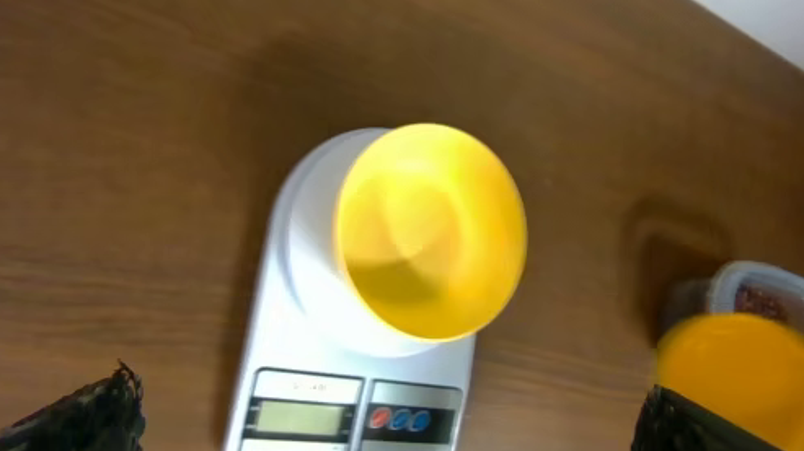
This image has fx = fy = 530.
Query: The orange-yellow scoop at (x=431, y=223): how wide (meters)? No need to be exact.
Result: 0.11 meters
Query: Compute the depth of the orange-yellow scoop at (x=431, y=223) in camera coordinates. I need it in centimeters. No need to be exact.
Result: 34 centimeters
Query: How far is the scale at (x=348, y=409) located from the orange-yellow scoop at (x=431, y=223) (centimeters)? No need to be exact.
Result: 13 centimeters
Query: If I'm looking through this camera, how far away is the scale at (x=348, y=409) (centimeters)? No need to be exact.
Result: 33 centimeters
